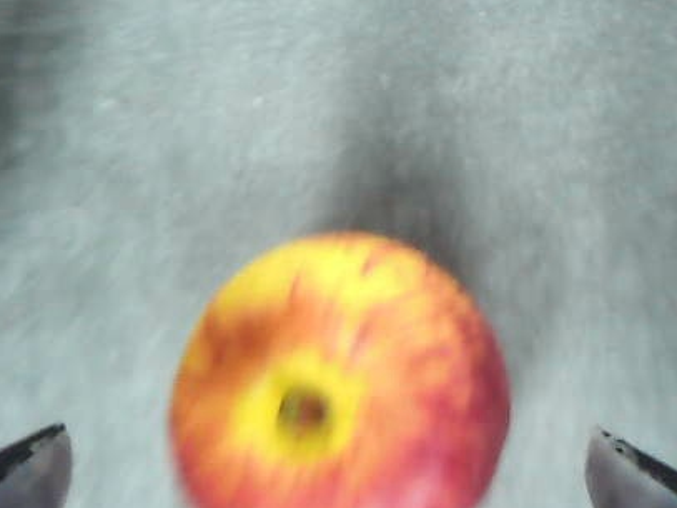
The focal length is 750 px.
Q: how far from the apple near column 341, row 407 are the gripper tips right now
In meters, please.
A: 0.010 metres
